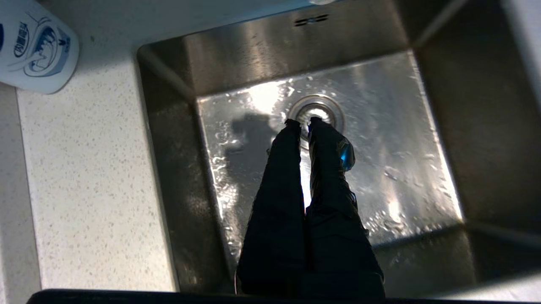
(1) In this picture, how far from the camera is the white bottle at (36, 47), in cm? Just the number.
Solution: 29
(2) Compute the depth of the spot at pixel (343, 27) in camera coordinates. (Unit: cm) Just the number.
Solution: 42
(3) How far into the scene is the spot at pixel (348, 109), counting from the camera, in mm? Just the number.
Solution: 556
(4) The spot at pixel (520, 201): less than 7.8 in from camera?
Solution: no
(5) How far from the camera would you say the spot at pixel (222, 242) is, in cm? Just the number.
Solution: 52
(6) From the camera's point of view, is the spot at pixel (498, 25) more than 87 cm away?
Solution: no
